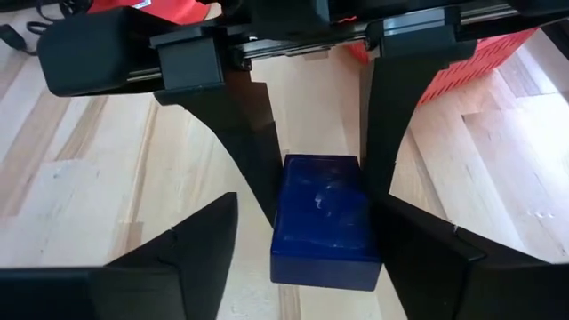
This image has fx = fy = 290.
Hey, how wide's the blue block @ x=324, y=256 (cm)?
3.2 centimeters

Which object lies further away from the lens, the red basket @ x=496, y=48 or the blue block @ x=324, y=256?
the red basket

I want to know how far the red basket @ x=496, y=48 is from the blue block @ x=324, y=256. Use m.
0.199 meters

